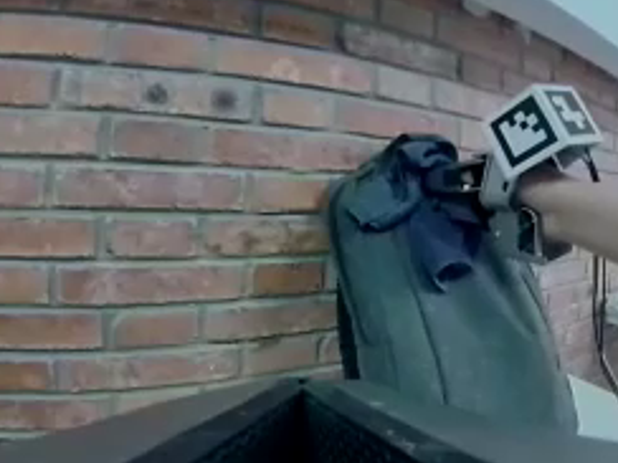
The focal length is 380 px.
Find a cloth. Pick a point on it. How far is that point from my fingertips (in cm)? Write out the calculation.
Where the fingertips would meet: at (319, 373), depth: about 11.0 cm
Cloth: at (409, 178), depth: about 44.9 cm
Forward = object depth - fingertip depth = 44.9 - 11.0 = 33.9 cm
Right of the fingertips: about 13.1 cm
Down from the fingertips: about -7.7 cm
Straight-line distance = sqrt(forward^2 + right^2 + down^2) = sqrt(33.9^2 + 13.1^2 + (-7.7)^2) = 37.1 cm
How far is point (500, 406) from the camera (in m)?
0.326
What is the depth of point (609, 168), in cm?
86.5
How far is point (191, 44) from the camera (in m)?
0.446
